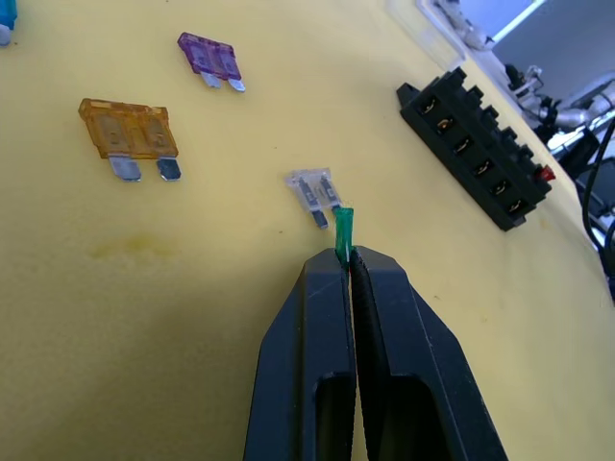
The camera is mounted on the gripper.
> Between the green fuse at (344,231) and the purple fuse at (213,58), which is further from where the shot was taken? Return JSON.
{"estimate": "purple fuse"}
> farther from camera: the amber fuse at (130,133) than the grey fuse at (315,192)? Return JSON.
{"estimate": false}
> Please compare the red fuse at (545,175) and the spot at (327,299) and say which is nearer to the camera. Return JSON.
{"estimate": "spot at (327,299)"}
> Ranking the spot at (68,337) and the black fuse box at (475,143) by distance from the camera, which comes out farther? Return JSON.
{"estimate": "black fuse box at (475,143)"}
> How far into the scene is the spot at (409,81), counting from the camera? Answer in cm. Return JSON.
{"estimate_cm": 27.5}
